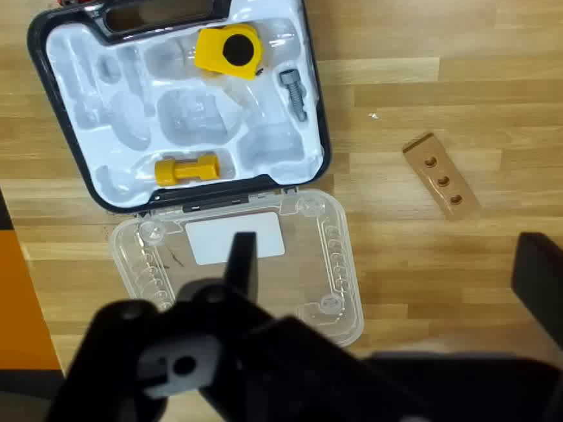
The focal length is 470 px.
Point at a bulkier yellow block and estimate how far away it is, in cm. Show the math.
Pixel: (218, 50)
Edge pixels: (196, 42), (263, 54)
Span in the image = √((263 − 196)² + (54 − 42)²) = 68 px
Real span ≈ 6.6 cm
Distance = focal length × real span ÷ span in the image = 470 × 6.6 ÷ 68 = 45.6 cm
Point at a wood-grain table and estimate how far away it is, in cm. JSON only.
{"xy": [532, 106], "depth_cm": 52.9}
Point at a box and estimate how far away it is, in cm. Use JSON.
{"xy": [195, 116], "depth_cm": 51.5}
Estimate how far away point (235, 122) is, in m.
0.50
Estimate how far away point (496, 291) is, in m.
0.63
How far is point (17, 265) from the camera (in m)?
1.42
